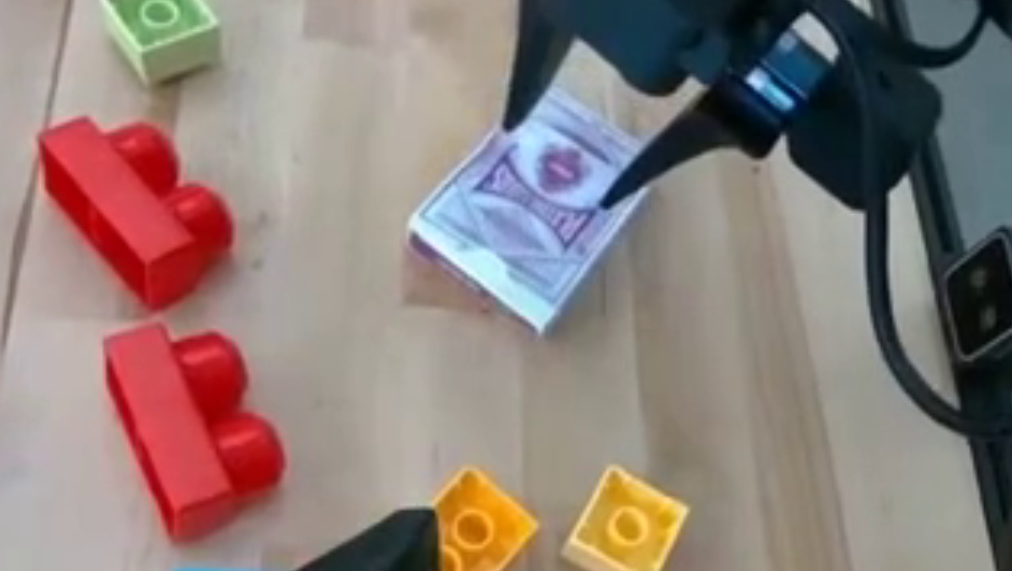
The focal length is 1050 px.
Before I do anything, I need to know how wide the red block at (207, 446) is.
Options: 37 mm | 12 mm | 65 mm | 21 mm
37 mm
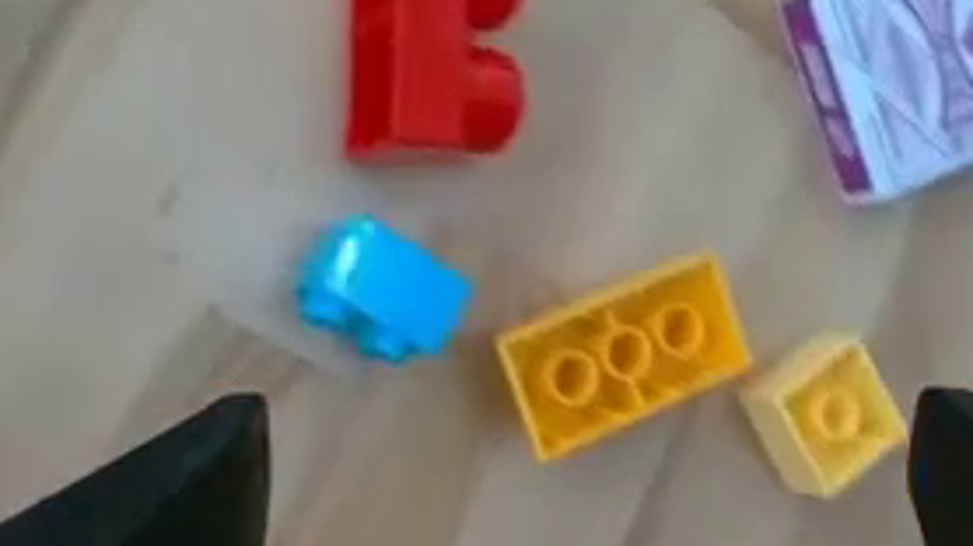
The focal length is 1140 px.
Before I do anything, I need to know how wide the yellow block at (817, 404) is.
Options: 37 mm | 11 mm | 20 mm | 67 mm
37 mm
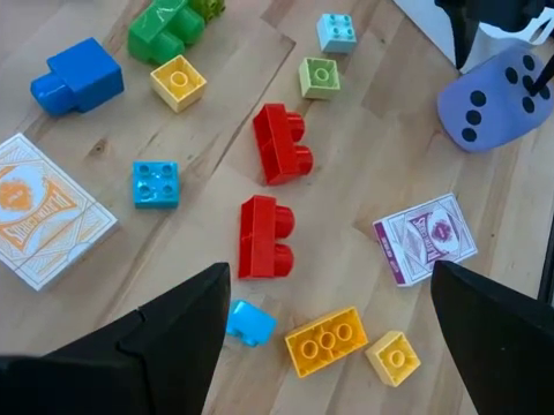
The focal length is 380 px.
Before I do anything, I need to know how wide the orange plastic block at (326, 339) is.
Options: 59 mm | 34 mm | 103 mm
34 mm
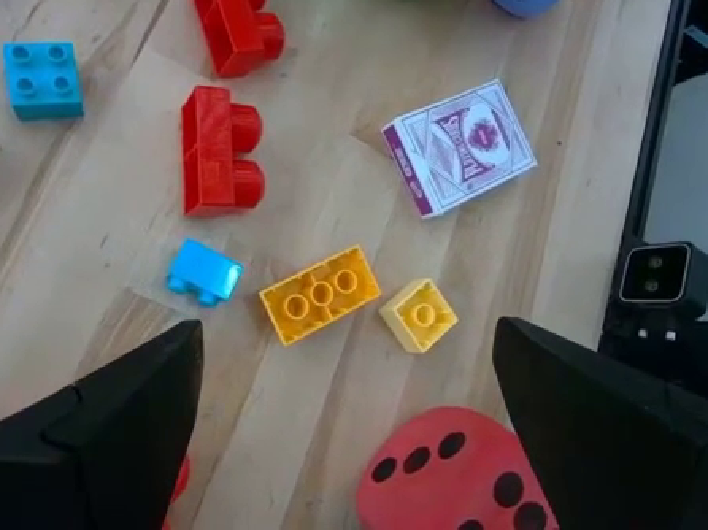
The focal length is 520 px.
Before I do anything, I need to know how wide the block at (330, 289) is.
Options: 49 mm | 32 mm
32 mm
